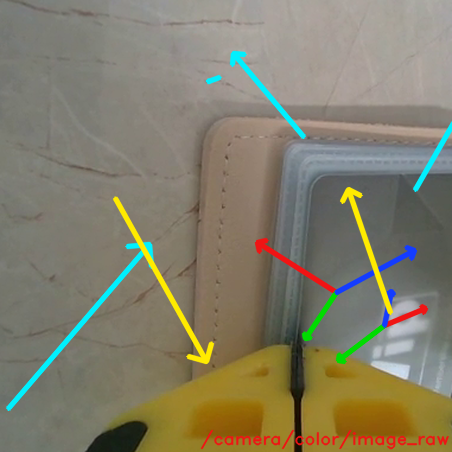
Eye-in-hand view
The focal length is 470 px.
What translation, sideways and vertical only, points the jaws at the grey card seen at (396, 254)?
2.2 centimeters right / 1.5 centimeters up
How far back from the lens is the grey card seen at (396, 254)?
10.3 centimeters
